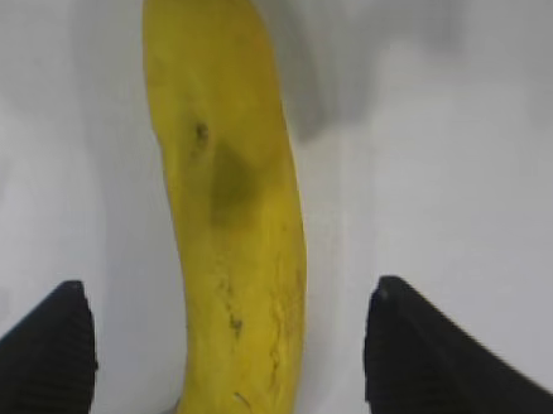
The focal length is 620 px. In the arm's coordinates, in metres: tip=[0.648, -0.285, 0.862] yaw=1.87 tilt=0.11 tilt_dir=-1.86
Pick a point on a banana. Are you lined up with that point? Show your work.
Banana: at (210, 70)
Going straight down, the gripper lands at: (233, 229)
Error right in the picture ≈ -0.006 m
Error up in the picture ≈ 0.036 m
Picture right, in the arm's axes = (cos(yaw), sin(yaw)) = (cos(1.87), sin(1.87)) = (-0.295, 0.956)
Picture up, in the arm's axes = (-sin(yaw), cos(yaw)) = (-0.956, -0.295)
Move = error right · picture right + error up · picture up = -0.006 · (-0.295, 0.956) + 0.036 · (-0.956, -0.295) = (-0.033, -0.016) m
New position = tip + move = (0.648, -0.285) + (-0.033, -0.016) = (0.615, -0.301) m
Distance to move = √((-0.033)² + (-0.016)²) = 0.037 m
Lined up (within 0.02 m)? 0.037 ≥ 0.02, so no
